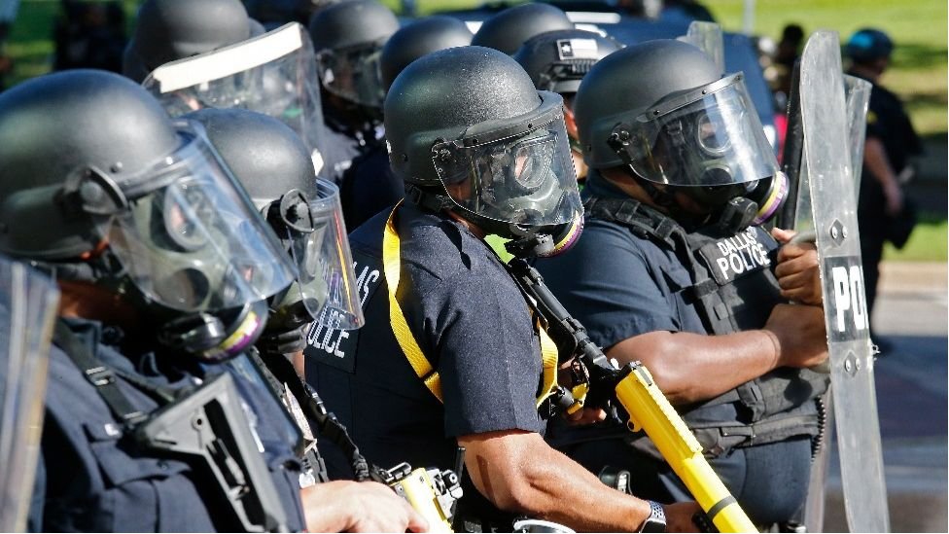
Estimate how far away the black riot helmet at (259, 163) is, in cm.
655.5
